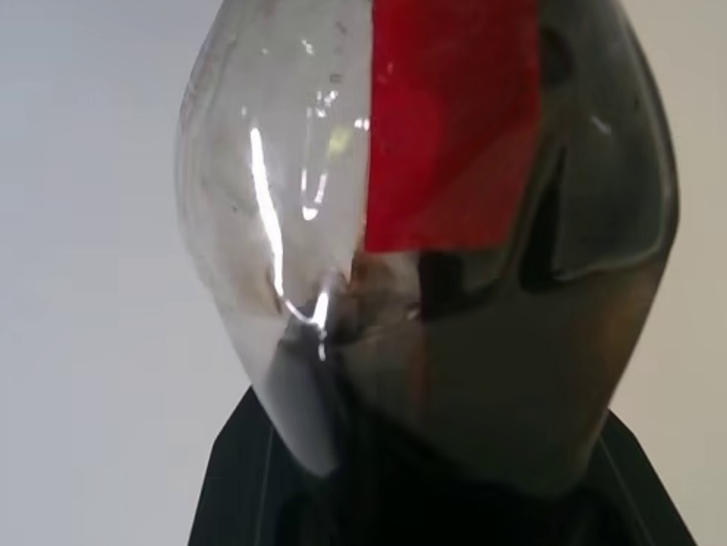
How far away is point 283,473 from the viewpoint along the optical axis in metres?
0.065

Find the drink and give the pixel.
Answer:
(529,285)

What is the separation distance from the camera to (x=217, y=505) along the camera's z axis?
2.44 inches

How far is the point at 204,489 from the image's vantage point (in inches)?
2.48

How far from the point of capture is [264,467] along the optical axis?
6.6 cm

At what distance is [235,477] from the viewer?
0.065 m

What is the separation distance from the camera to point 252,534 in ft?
0.196
